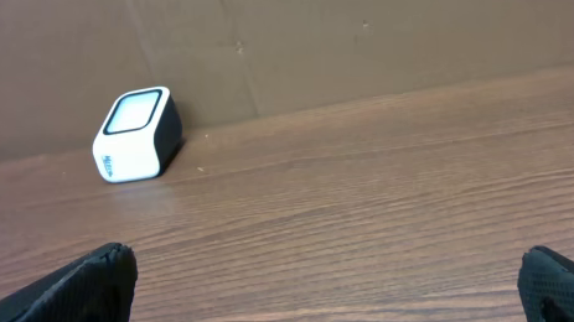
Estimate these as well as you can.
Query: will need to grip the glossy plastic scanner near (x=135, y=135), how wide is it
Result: 11.9 centimetres
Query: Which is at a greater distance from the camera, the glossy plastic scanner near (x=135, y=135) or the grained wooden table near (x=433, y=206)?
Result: the glossy plastic scanner
